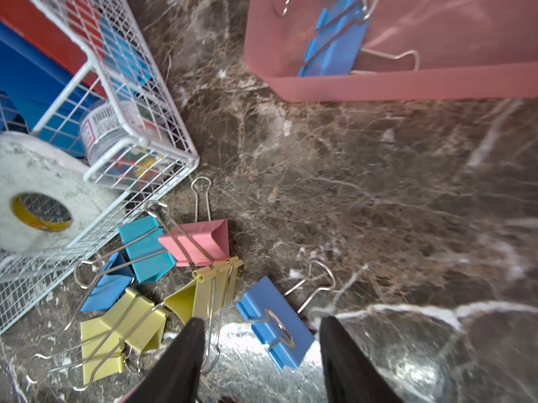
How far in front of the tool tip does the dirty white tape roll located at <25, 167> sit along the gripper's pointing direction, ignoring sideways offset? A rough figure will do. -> 4 inches more.
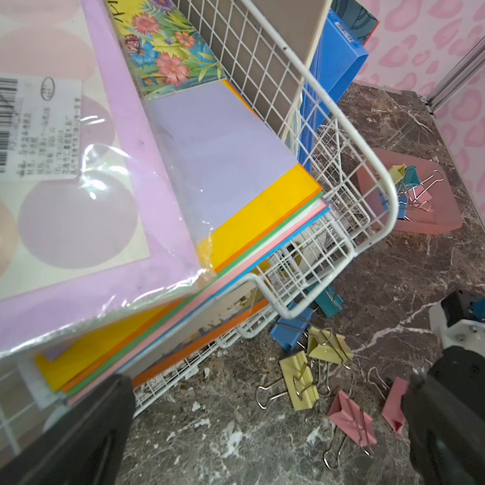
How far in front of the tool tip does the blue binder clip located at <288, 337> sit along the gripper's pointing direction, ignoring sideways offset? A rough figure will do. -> 7 inches more.
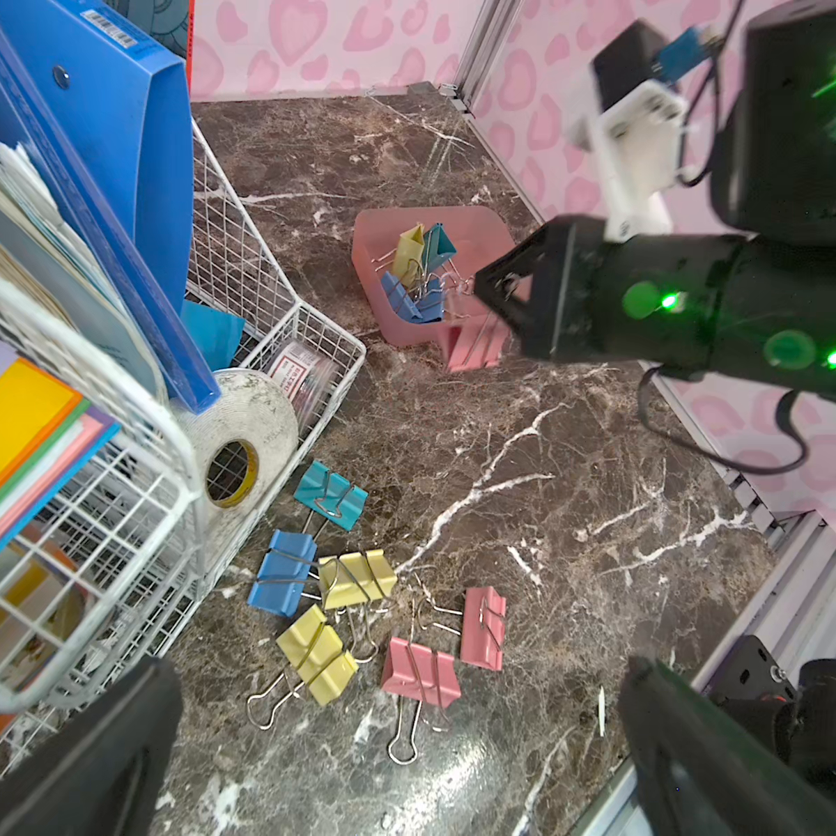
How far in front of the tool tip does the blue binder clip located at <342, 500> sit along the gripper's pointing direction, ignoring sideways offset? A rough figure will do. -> 9 inches more.
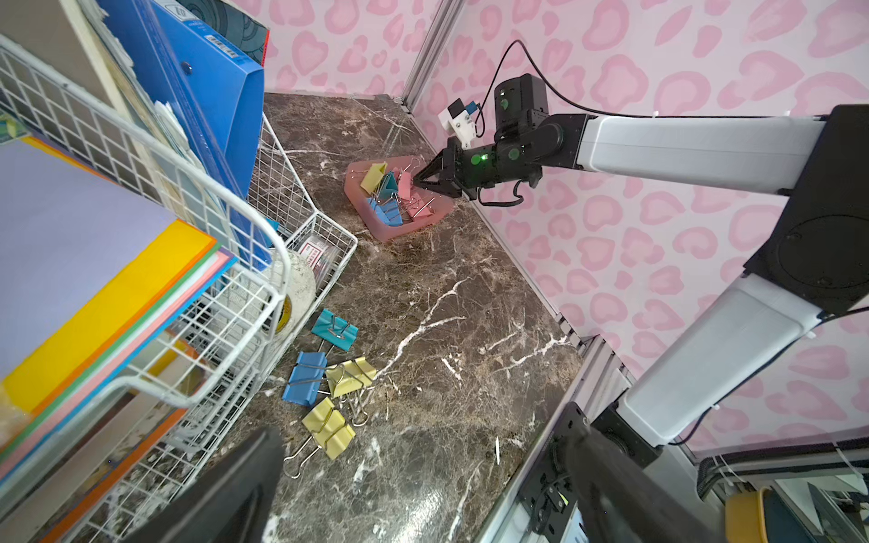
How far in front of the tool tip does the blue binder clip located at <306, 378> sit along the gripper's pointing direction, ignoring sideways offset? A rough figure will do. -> 7 inches more.
